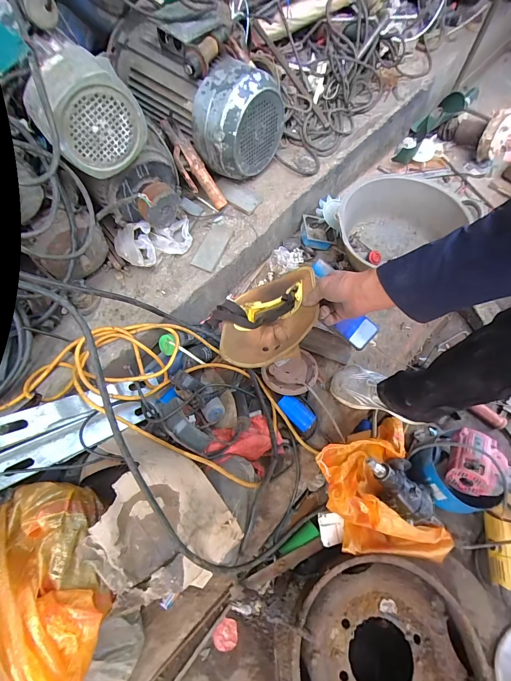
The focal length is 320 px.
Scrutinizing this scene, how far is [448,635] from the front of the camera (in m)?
0.71

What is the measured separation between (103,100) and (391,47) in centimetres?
103.3

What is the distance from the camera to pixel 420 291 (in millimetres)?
438

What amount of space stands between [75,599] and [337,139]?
130.2cm

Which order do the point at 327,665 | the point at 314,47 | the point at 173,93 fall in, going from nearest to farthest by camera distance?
the point at 327,665, the point at 173,93, the point at 314,47

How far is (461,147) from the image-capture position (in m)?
1.23

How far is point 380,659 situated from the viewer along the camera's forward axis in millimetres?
819

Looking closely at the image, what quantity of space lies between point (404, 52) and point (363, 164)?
40.8cm

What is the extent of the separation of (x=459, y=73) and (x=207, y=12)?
93.2cm

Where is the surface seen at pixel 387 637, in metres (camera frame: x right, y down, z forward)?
(0.350, 0.784, 0.857)

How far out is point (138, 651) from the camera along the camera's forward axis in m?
0.66

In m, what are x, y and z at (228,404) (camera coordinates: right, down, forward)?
(-0.066, 0.157, 0.791)

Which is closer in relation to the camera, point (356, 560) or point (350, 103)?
point (356, 560)

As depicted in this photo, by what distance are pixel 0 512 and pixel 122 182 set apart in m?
0.73

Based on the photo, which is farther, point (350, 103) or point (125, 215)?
point (350, 103)

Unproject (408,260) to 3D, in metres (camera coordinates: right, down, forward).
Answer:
(0.211, -0.111, 0.448)

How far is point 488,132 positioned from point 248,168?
0.84 meters

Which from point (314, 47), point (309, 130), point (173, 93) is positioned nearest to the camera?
point (173, 93)

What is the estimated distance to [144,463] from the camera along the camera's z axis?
0.63m

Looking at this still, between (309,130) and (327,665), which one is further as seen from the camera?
(309,130)

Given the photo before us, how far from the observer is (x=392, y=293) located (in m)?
0.46

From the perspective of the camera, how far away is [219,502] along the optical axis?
2.183 ft

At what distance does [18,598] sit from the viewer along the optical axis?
1.757ft
